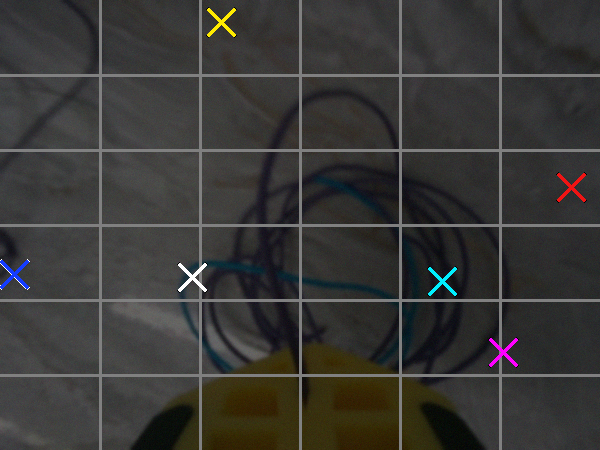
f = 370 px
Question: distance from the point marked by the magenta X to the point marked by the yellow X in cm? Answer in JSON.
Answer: {"result_cm": 16.1}

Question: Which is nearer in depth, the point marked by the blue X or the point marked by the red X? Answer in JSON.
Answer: {"result": "point marked by the red X"}

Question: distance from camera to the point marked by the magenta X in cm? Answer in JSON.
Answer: {"result_cm": 12.9}

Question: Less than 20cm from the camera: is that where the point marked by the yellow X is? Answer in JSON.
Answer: {"result": true}

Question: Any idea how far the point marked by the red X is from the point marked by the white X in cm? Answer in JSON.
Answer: {"result_cm": 14.1}

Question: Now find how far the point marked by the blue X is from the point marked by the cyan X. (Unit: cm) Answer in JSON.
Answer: {"result_cm": 17.8}

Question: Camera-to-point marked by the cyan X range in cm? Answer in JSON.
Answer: {"result_cm": 13.1}

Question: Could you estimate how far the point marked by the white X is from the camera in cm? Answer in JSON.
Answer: {"result_cm": 14.6}

